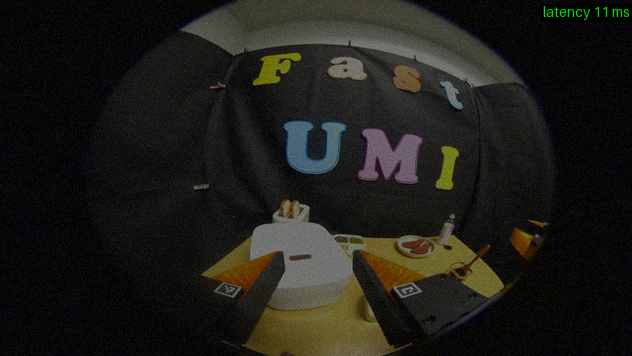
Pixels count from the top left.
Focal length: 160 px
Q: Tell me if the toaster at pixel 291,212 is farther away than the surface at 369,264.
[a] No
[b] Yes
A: b
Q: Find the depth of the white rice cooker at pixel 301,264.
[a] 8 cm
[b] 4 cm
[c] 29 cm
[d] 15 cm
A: c
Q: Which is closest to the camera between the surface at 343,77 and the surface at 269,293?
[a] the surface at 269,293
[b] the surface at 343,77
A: a
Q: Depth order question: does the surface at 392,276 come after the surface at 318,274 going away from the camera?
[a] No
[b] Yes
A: a
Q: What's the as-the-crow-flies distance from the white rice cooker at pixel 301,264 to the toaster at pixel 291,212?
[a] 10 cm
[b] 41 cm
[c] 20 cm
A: b
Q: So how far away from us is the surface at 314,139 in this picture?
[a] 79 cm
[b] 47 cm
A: a
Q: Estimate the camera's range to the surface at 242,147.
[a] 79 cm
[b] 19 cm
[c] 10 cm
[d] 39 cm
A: a
